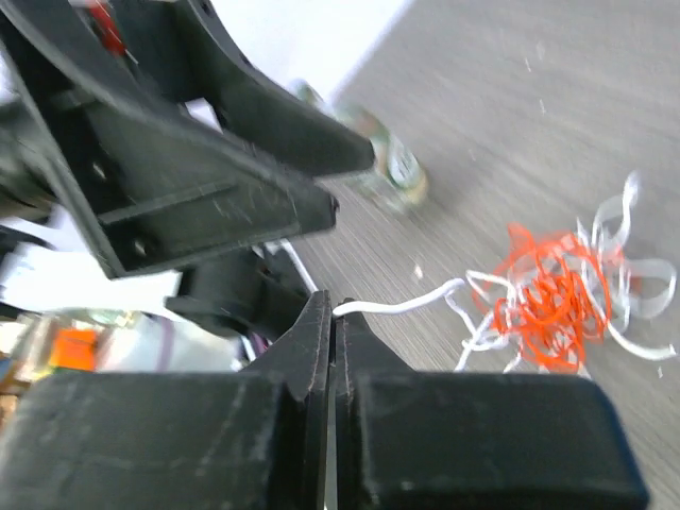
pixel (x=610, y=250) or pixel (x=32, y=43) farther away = pixel (x=610, y=250)
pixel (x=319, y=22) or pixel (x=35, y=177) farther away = pixel (x=319, y=22)
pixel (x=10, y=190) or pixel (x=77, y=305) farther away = pixel (x=77, y=305)
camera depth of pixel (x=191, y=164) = 5.6 inches
